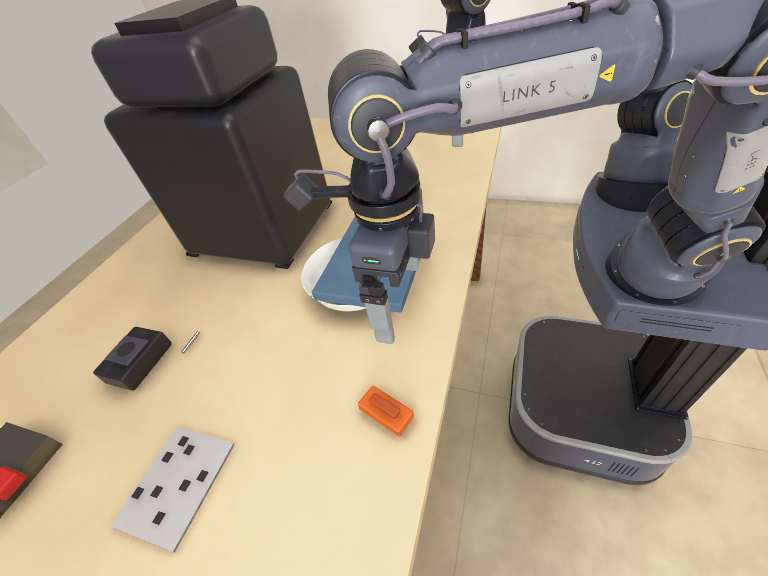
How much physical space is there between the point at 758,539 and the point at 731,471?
186 mm

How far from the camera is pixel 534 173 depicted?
220.1cm

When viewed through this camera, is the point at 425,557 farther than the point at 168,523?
Yes

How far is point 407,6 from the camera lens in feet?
5.908

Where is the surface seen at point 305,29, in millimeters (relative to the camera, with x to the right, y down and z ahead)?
(-413, -1361, 2004)

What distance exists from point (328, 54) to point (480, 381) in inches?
73.06

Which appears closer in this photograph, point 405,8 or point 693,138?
point 693,138

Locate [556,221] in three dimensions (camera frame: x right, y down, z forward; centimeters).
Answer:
(98.1, -37.8, 216.4)

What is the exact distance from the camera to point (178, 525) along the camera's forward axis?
568 millimetres

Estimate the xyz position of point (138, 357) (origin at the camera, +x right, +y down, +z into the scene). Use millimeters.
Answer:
(-486, 138, 754)

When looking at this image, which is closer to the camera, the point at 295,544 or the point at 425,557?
the point at 295,544

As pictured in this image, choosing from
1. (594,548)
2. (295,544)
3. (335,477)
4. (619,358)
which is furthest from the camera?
(619,358)

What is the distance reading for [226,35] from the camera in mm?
689

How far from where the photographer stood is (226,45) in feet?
2.261

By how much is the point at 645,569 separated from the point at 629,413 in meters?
0.423

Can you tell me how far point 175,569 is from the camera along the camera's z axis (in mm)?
534

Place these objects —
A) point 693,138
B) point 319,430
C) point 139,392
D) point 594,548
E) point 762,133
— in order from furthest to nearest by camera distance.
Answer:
point 594,548 > point 139,392 > point 319,430 > point 693,138 > point 762,133

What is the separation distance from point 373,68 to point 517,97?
10.8 cm

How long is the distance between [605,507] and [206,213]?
1425 millimetres

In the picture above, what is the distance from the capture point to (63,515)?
1.980 ft

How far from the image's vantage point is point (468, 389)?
1511mm

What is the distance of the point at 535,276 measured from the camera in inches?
74.41

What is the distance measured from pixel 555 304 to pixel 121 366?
64.99 inches
